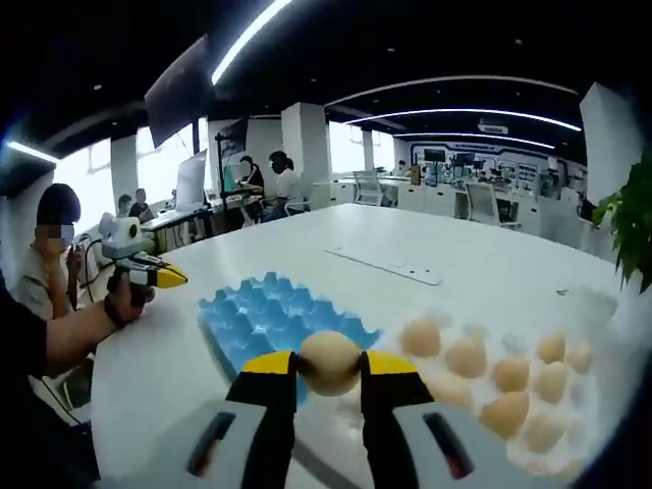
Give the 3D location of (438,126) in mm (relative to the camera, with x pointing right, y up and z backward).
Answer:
(3100, 3584, -4750)

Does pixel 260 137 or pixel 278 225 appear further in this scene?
pixel 260 137

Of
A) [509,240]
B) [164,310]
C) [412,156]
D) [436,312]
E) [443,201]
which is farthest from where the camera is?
[412,156]

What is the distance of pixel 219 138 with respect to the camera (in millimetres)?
1648

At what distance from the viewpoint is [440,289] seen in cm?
32.5

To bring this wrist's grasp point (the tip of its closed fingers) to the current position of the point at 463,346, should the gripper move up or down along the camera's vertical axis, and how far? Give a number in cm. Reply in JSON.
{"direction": "down", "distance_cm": 3.0}

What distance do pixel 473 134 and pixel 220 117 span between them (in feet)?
20.554

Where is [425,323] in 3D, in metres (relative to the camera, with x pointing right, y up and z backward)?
(0.094, -0.069, -0.187)

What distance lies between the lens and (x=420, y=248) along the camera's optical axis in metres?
0.507

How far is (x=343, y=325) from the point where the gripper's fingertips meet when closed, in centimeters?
10.7

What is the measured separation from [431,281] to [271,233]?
546 millimetres

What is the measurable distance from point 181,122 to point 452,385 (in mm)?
1101

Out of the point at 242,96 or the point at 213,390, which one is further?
the point at 242,96

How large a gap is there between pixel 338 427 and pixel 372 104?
5.373m

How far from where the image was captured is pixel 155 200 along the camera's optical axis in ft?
10.093

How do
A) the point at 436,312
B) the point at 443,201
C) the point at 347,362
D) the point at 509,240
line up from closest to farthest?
the point at 347,362, the point at 436,312, the point at 509,240, the point at 443,201

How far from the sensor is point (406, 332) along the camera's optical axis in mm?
190

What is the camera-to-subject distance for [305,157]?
158.95 inches

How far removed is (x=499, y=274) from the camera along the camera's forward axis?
0.340 meters

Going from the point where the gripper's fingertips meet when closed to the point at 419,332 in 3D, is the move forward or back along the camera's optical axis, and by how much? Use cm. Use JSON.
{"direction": "forward", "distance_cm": 5.2}

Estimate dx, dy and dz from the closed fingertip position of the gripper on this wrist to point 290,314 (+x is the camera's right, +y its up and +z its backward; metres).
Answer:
(-0.056, -0.015, -0.110)

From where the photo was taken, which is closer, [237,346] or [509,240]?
[237,346]

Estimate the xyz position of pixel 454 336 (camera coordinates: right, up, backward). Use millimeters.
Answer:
(131, -88, -184)

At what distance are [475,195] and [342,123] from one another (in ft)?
15.318

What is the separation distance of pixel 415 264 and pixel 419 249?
9.7cm

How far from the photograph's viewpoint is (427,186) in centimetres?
234.9

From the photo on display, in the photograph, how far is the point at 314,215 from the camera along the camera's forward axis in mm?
958
